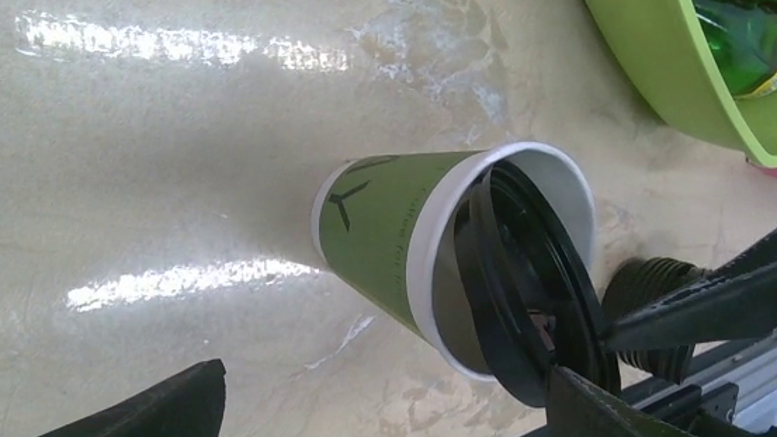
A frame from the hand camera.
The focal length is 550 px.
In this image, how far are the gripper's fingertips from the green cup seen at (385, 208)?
6.9 centimetres
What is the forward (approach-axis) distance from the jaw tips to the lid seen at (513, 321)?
1.8 centimetres
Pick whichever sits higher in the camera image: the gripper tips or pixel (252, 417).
The gripper tips
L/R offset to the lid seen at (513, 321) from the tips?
Right: 3.8 centimetres
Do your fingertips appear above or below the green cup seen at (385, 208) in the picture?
Below
